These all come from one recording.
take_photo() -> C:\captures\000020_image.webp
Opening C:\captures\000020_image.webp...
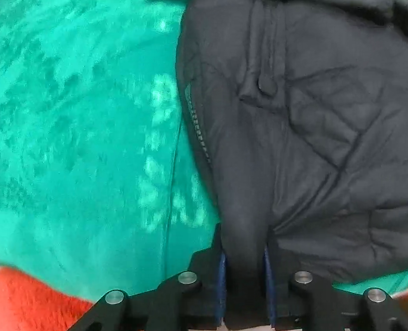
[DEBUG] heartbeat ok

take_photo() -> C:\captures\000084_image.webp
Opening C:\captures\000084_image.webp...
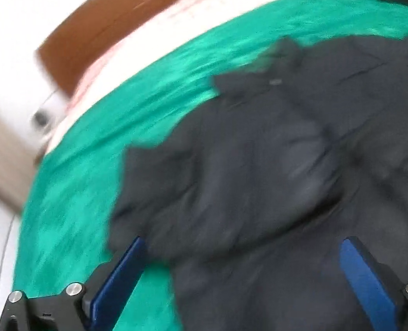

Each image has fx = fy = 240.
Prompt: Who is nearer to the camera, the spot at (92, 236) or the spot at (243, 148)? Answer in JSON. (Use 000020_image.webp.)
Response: {"result": "spot at (243, 148)"}

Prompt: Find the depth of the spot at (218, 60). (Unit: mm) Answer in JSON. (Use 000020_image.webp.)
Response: {"result_mm": 167}

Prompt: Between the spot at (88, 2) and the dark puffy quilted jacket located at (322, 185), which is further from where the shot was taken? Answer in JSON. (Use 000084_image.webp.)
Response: {"result": "spot at (88, 2)"}

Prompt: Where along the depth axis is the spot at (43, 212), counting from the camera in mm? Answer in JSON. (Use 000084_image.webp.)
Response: {"result_mm": 689}

